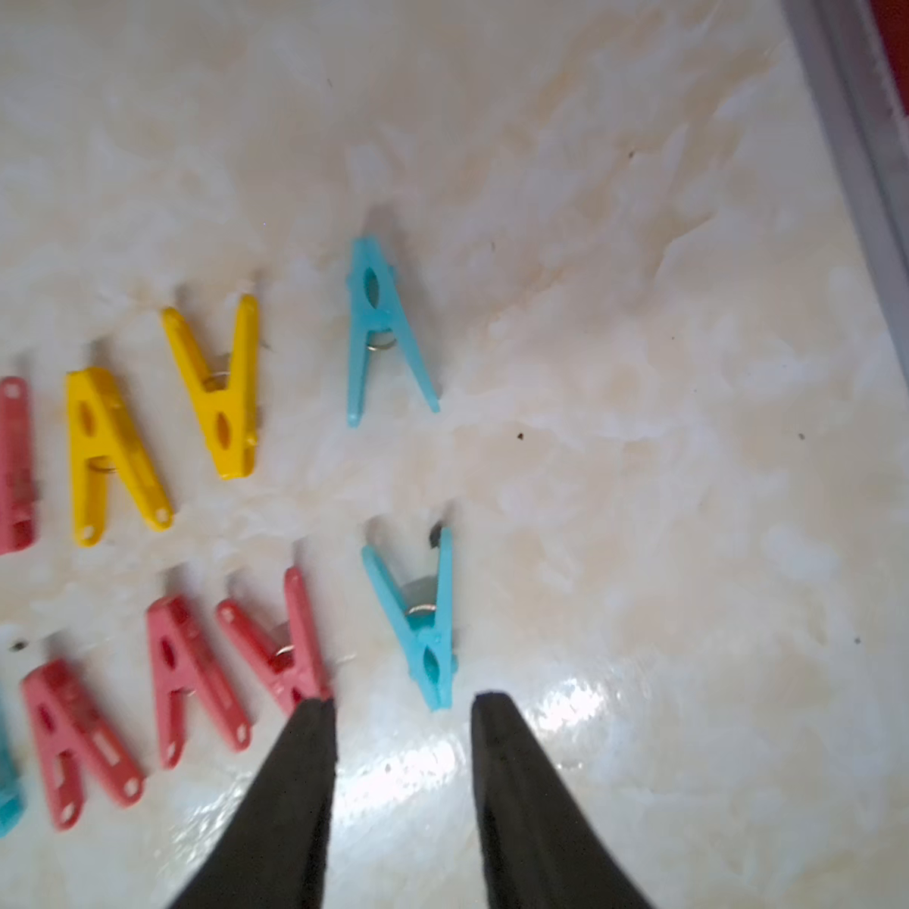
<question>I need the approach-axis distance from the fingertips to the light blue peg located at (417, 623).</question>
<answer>roughly 6.6 cm</answer>
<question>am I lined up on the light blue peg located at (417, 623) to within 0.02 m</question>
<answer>no</answer>
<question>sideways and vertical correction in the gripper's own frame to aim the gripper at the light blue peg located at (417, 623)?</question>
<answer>right by 0.6 cm, down by 3.7 cm</answer>
